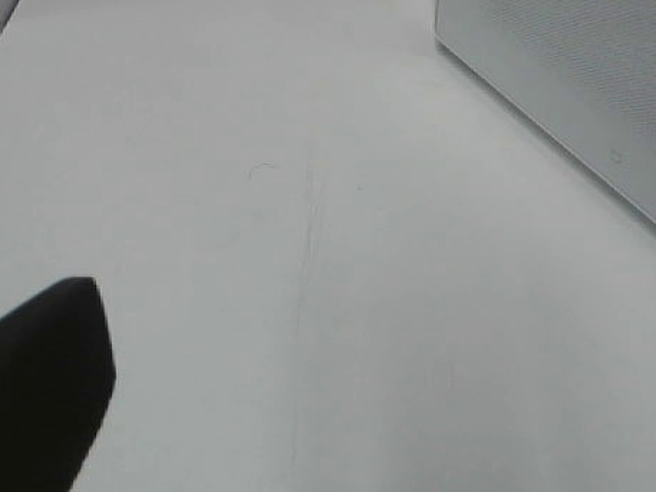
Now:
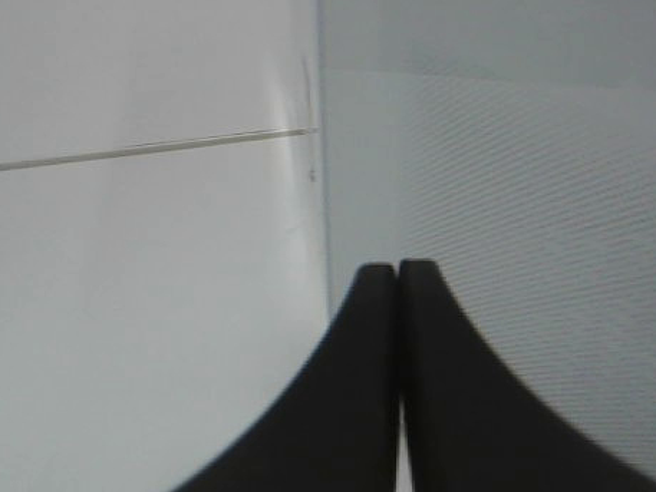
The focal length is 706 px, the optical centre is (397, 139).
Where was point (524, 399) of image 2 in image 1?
on the gripper
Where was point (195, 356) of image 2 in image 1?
[344, 26]
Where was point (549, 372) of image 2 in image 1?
[565, 24]
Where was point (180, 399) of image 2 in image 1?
[334, 47]
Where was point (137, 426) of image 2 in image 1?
[308, 57]
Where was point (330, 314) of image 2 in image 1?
[436, 3]
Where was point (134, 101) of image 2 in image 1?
out of view
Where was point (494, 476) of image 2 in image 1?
on the gripper
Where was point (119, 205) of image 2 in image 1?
out of view
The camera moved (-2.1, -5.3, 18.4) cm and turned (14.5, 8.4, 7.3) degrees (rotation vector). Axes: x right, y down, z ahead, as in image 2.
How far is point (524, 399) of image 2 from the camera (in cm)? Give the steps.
In image 1: it moves with the camera, so can't triangulate
Estimated depth ≈ 7.8 cm
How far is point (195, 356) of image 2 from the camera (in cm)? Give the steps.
In image 1: (344, 26)
Lens distortion: small
Without the rotation = (344, 26) rotated by (-14.5, -8.4, -7.3) degrees = (236, 220)
Shift in y = 220 - 356 = -136 px
Pixels from centre = 220 - 139 = 81 px
Depth = (focal length × move down - pixels from centre × move ahead) / shift = (706 × (-5.3) - 81 × 18.4) / (-136) = (-3741.8 - 1490.4) / (-136) = -5232.2 / (-136) = 38.5 cm
